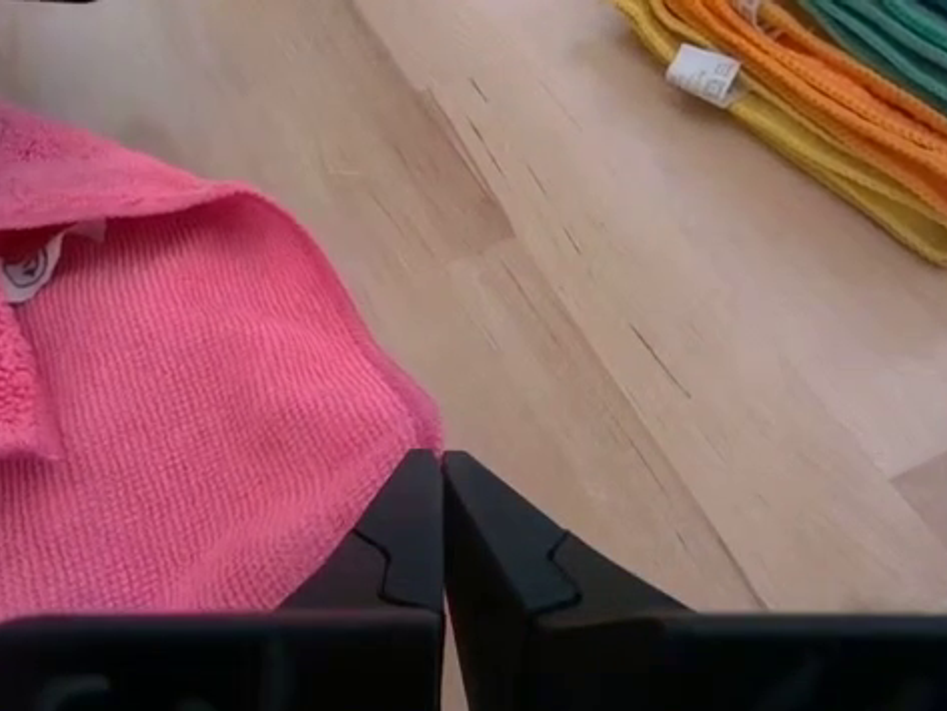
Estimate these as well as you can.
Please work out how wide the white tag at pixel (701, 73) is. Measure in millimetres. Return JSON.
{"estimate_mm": 15}

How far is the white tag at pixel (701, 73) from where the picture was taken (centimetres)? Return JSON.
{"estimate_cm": 21.2}

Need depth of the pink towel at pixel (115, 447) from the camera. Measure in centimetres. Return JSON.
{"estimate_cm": 15.7}

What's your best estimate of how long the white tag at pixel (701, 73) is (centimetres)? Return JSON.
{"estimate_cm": 2.1}

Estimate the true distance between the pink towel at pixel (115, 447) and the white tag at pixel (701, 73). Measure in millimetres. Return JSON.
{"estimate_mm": 212}

